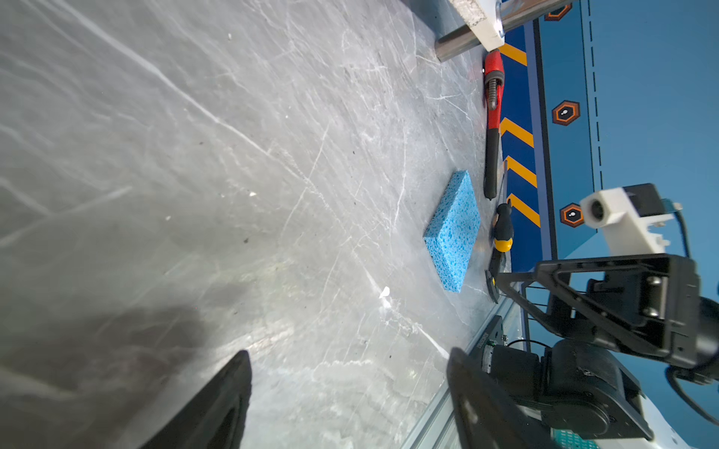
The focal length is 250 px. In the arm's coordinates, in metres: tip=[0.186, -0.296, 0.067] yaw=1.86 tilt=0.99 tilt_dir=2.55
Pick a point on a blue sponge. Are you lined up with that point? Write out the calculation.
Blue sponge: at (450, 236)
Where the gripper would land if it went straight down: (276, 333)
Gap right in the picture ≈ 0.192 m
Gap up in the picture ≈ 0.050 m
Picture right, in the arm's axes = (cos(yaw), sin(yaw)) = (cos(1.86), sin(1.86)) = (-0.285, 0.958)
Picture up, in the arm's axes = (-sin(yaw), cos(yaw)) = (-0.958, -0.285)
Move = gap right · picture right + gap up · picture up = 0.192 · (-0.285, 0.958) + 0.050 · (-0.958, -0.285) = (-0.103, 0.170) m
Target = tip + move = (0.186, -0.296) + (-0.103, 0.170) = (0.083, -0.126) m
Length of the move = √((-0.103)² + 0.170²) = 0.199 m
Lined up (within 0.02 m)? 0.199 ≥ 0.02, so no
